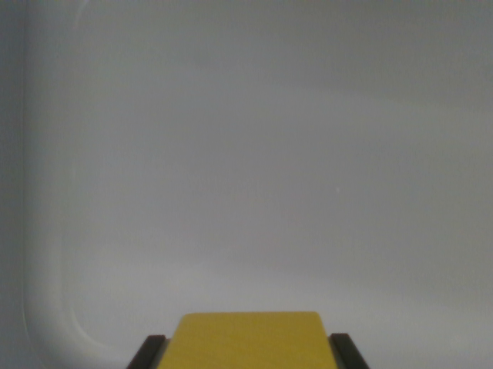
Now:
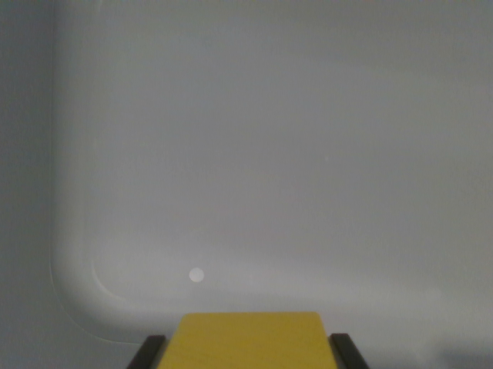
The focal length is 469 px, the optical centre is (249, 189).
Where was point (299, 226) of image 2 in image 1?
[306, 266]
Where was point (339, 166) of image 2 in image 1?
[352, 198]
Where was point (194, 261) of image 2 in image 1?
[186, 305]
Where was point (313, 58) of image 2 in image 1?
[322, 75]
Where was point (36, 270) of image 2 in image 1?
[5, 318]
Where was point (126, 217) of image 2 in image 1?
[108, 255]
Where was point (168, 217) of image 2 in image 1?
[156, 255]
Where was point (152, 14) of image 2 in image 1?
[137, 24]
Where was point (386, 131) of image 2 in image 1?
[406, 159]
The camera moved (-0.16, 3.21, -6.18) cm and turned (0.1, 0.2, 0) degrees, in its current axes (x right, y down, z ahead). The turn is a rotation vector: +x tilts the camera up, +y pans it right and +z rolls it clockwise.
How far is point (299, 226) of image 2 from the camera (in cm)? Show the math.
Same point in image 1: (306, 266)
Lens distortion: small
Corrected for the turn = (306, 266) rotated by (-0.1, -0.2, 0) degrees = (304, 267)
Parallax in y = 267 − 226 = 41 px
Pixels from centre = 267 − 189 = 78 px
Depth = (focal length × move down − pixels from centre × move ahead) / parallax = (469 × 3.21 − 78 × (-6.18)) / 41 = (1505.49 − (-482.04)) / 41 = 1987.53 / 41 = 48.5 cm
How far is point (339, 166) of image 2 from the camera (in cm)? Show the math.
Same point in image 1: (352, 198)
Lens distortion: small
Corrected for the turn = (352, 198) rotated by (-0.1, -0.2, 0) degrees = (350, 199)
Parallax in y = 199 − 166 = 33 px
Pixels from centre = 199 − 189 = 10 px
Depth = (focal length × move down − pixels from centre × move ahead) / parallax = (469 × 3.21 − 10 × (-6.18)) / 33 = (1505.49 − (-61.8)) / 33 = 1567.29 / 33 = 47.5 cm
